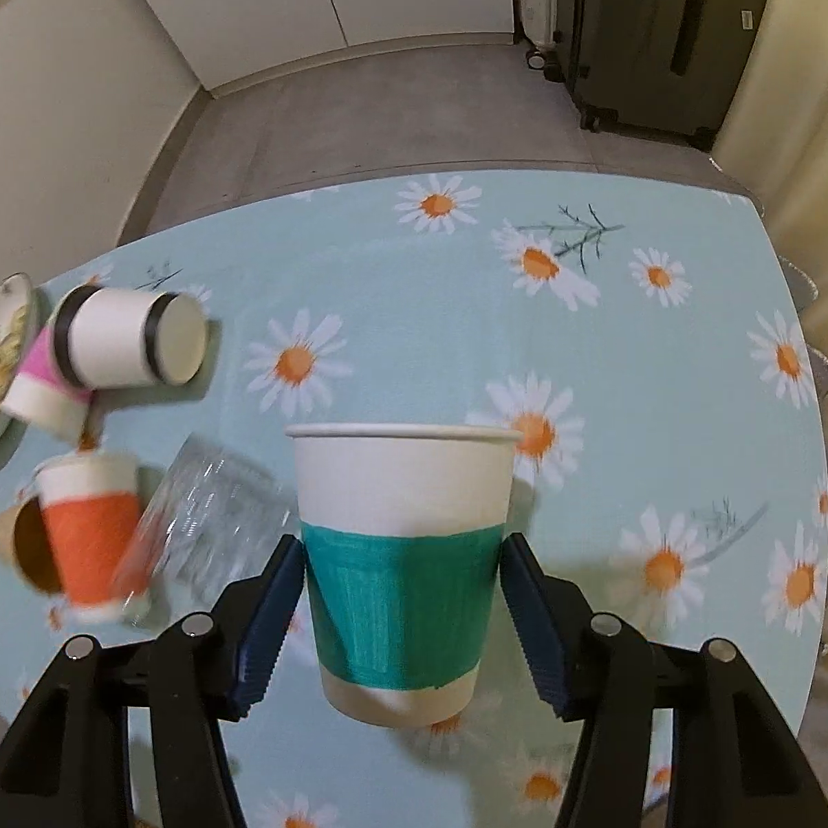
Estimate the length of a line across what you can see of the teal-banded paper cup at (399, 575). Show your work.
True size ~ 5.2 cm
Edges: (308, 575), (494, 575)
Apparent size = 494 - 308 = 186 px
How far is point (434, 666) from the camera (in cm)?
10.7
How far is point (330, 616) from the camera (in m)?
0.110
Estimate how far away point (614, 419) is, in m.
0.196
